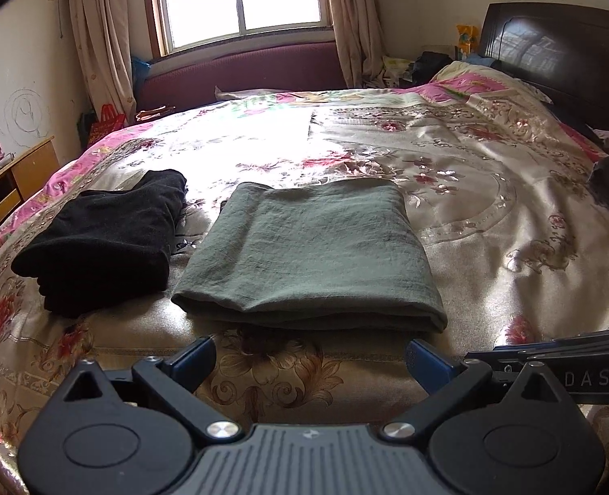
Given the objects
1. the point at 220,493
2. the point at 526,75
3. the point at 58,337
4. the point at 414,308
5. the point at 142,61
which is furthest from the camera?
the point at 142,61

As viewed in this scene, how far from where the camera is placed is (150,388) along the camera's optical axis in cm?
7.2

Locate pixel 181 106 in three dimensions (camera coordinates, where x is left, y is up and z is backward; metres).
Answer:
(0.943, 1.097, -2.010)

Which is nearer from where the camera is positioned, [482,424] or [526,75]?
[482,424]

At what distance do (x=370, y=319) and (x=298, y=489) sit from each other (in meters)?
0.16

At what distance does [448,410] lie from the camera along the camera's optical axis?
6.2 centimetres

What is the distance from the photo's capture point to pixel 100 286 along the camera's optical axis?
0.26m

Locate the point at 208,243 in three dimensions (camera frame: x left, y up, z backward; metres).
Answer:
(0.075, 0.004, -0.229)

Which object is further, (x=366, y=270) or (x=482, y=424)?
(x=366, y=270)

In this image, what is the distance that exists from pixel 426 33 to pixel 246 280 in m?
2.55

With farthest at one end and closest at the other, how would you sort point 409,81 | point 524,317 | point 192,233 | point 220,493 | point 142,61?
1. point 142,61
2. point 409,81
3. point 192,233
4. point 524,317
5. point 220,493

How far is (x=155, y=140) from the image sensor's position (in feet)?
2.50

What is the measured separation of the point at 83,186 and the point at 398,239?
0.80 meters

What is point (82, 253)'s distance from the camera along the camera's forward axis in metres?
0.24

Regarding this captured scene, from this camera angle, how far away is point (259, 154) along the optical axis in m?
0.58

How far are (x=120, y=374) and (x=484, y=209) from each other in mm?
419

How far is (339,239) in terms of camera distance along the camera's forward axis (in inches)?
10.46

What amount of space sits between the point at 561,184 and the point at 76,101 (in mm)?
3002

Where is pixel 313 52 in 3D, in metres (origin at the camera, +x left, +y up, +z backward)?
(-0.062, 1.477, -1.931)

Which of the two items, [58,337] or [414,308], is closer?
[414,308]

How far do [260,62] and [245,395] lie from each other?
7.690 feet

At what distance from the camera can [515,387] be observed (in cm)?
6.6

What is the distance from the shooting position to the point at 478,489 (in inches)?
1.32
